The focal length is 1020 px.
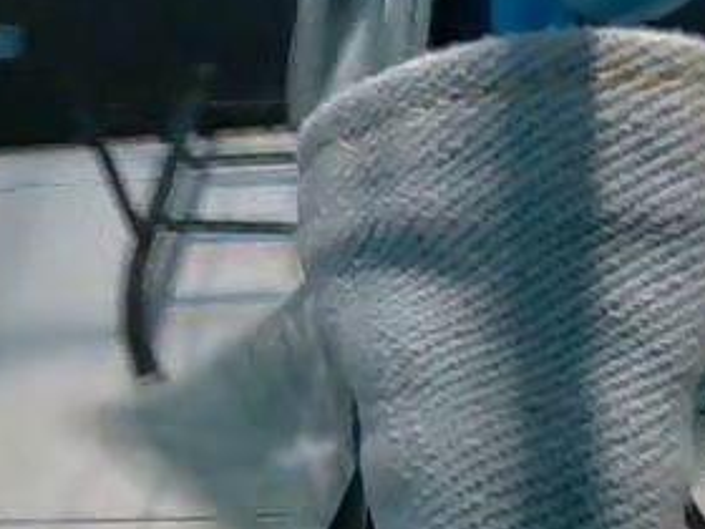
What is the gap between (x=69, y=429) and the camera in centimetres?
105.6

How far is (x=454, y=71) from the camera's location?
61 mm

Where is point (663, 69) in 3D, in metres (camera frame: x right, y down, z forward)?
(0.020, -0.013, 0.065)

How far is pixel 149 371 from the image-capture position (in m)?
1.076

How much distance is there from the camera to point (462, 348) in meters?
0.068

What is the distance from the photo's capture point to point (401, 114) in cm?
6.1

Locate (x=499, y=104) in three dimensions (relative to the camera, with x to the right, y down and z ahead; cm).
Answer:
(0.9, -1.0, 6.3)

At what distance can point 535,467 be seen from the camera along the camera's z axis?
0.067m

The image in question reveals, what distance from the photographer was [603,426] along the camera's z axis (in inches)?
2.59

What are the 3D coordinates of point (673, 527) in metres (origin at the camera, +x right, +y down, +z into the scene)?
(0.021, 0.017, 0.066)

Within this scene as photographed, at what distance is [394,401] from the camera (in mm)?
68

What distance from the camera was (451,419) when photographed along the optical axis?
68 millimetres
